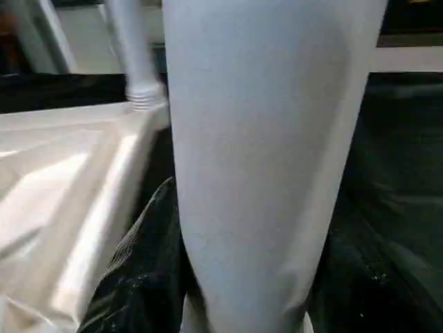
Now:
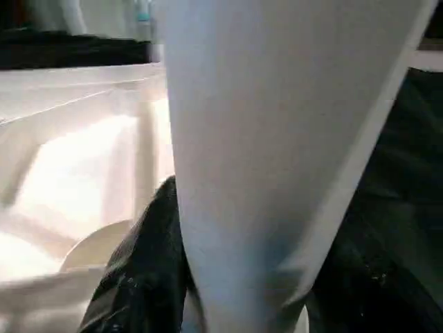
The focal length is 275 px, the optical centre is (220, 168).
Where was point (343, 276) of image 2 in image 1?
on the gripper
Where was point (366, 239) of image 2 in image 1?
on the gripper
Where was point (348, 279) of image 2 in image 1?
on the gripper
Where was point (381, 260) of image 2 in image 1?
on the gripper
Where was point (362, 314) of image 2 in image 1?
on the gripper
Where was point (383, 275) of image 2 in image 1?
on the gripper
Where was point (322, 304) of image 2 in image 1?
on the gripper
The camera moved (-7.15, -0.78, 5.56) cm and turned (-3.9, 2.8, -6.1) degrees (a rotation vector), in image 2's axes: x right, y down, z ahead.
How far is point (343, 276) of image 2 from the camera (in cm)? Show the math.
In image 1: it moves with the camera, so can't triangulate
Estimated depth ≈ 6.5 cm
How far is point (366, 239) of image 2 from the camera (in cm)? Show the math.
In image 1: it moves with the camera, so can't triangulate
Estimated depth ≈ 6.5 cm
